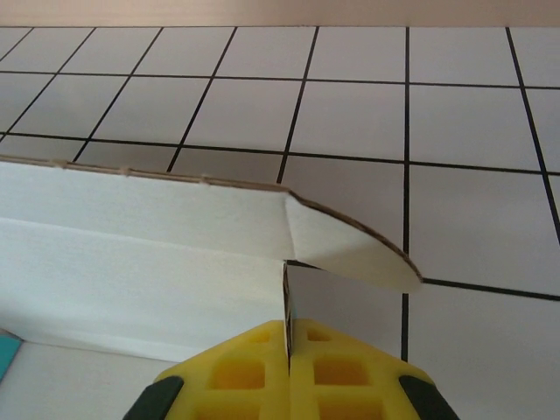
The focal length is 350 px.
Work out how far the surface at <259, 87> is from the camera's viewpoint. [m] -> around 0.352 meters
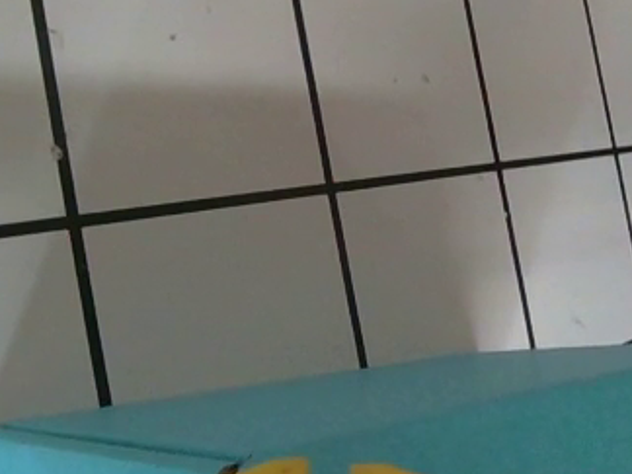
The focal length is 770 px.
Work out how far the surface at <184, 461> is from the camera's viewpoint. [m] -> around 0.121 meters
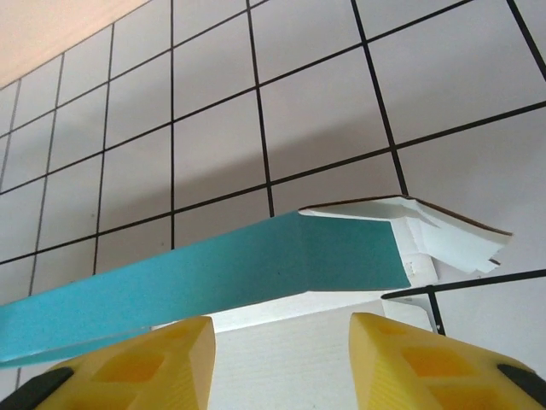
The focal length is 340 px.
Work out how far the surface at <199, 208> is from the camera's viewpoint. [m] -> around 0.302 meters
